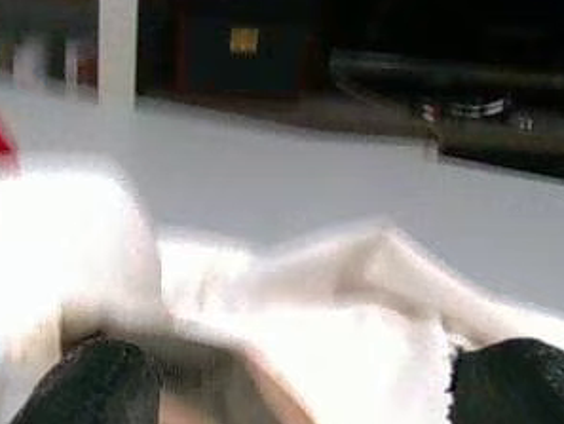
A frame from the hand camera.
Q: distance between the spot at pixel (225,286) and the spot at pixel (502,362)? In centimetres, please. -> That's roughly 27.9 cm.
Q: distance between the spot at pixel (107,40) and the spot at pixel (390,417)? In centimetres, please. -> That's roughly 106.4 cm.
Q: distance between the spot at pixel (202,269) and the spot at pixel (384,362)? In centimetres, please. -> That's roughly 11.0 cm.
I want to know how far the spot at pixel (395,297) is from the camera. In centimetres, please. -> Looks like 37.4 cm.
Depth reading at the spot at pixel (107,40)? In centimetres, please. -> About 123.5 cm.
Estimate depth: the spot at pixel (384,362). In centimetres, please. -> About 31.7 cm from the camera.
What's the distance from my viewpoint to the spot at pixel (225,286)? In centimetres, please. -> It's 36.5 cm away.
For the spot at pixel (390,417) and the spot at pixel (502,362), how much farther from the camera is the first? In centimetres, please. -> The spot at pixel (390,417) sits 18.9 cm further back.
